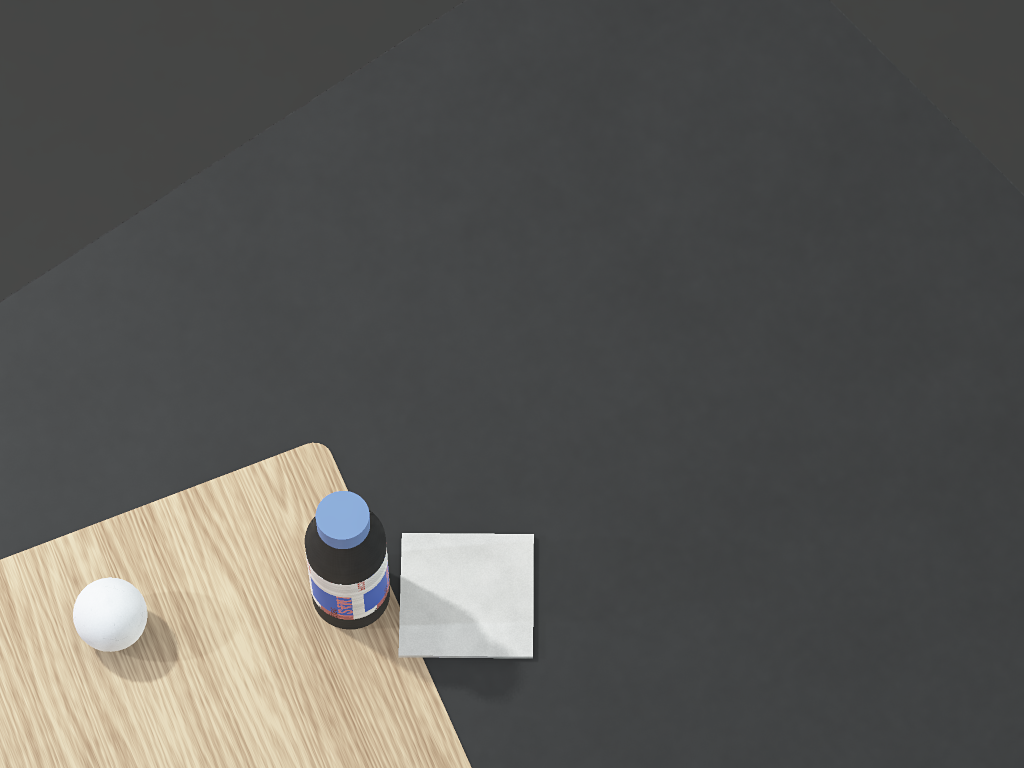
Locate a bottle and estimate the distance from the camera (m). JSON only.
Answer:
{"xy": [347, 562], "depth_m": 1.736}

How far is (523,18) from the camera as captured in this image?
200.8cm

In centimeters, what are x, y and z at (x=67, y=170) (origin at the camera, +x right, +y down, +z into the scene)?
(-41.2, -19.8, 286.5)

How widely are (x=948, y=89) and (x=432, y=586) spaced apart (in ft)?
4.090

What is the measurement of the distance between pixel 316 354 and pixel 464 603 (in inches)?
7.52

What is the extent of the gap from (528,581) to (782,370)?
21.1 centimetres

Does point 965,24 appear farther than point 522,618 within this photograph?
Yes

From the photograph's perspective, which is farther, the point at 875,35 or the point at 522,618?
the point at 875,35

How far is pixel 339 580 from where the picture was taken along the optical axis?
1747 mm

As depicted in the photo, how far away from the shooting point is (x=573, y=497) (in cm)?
185.0

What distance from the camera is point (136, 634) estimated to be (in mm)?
1782

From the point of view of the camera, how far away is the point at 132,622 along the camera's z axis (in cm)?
177.5

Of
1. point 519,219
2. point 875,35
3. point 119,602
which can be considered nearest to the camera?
point 119,602

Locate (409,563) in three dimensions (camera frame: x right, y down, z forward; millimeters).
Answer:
(-61, 106, 1826)

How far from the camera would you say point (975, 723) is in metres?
1.785

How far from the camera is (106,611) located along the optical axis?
1.769 meters

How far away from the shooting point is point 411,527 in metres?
1.841

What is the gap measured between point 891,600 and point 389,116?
45.1 centimetres
